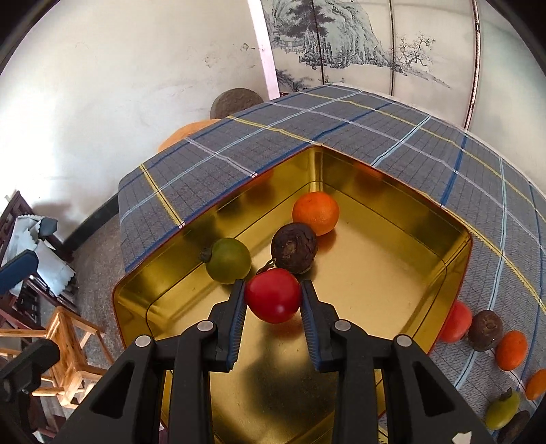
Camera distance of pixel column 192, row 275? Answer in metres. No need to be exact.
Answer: 0.18 metres
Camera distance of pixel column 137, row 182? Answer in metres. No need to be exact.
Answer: 0.32 metres
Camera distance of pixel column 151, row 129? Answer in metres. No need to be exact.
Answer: 1.19 metres
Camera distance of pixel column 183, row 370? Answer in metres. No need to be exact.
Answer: 0.05 metres
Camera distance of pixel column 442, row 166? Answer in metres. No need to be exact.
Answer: 0.22 metres
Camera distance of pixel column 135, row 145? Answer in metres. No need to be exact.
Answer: 1.19 metres
